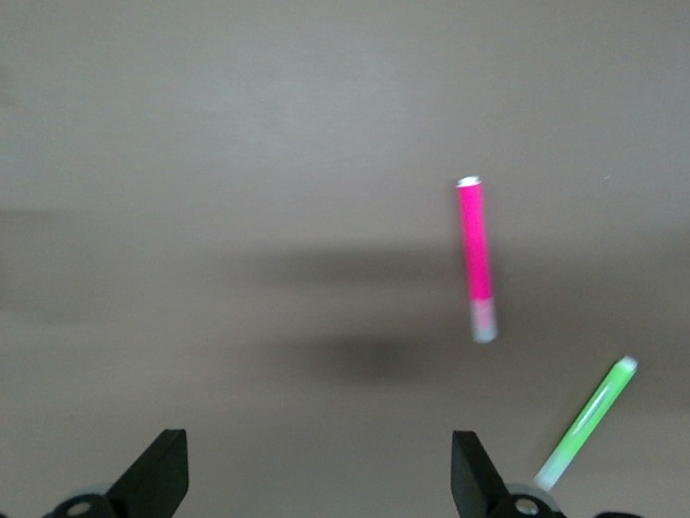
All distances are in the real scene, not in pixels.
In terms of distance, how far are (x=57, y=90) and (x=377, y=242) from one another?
25.8cm

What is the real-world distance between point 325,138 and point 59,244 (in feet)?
0.73

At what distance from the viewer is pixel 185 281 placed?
0.36m

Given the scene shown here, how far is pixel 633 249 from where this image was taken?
1.173 ft

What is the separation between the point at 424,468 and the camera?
1.304 ft

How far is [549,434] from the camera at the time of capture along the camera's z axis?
0.39 m

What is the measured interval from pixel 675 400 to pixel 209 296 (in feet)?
1.36

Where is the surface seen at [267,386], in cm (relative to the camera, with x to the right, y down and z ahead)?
(-6.6, 10.9, 37.8)

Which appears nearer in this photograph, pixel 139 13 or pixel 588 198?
pixel 139 13

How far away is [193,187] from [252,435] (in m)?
0.22

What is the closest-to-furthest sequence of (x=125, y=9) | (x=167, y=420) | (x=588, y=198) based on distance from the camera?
(x=125, y=9) → (x=588, y=198) → (x=167, y=420)

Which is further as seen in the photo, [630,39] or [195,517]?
[195,517]

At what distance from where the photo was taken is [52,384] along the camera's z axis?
0.38 m

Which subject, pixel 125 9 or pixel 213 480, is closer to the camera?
pixel 125 9

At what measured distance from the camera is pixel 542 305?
0.37 meters

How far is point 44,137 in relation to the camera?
332 mm

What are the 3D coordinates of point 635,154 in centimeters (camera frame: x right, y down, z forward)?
(22.3, -8.0, 34.1)

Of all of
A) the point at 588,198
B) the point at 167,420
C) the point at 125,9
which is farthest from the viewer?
the point at 167,420

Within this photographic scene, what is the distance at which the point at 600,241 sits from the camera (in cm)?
35.6

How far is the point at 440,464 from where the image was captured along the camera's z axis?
397mm

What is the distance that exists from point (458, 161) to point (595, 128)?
106 millimetres

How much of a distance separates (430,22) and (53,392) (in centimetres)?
42.1

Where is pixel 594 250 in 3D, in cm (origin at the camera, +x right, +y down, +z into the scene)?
(20.1, -0.7, 35.7)
